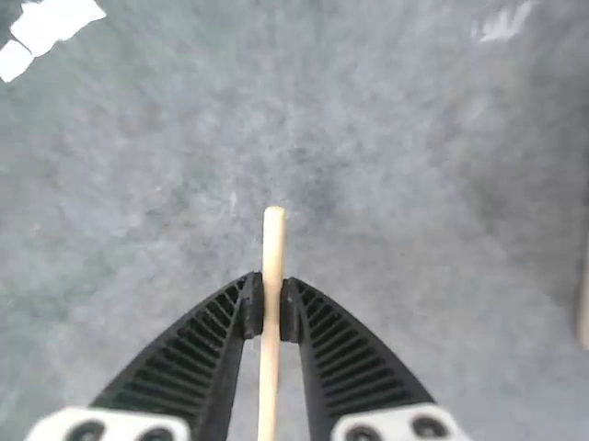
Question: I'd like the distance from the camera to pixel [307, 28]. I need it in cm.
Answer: ~11.5 cm

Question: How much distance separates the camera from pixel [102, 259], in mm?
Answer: ~143 mm

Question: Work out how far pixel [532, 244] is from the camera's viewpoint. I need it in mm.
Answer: ~146 mm

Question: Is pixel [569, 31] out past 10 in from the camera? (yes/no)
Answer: no

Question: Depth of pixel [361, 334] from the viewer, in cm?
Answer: ~9.9 cm

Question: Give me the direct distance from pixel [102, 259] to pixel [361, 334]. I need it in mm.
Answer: ~92 mm

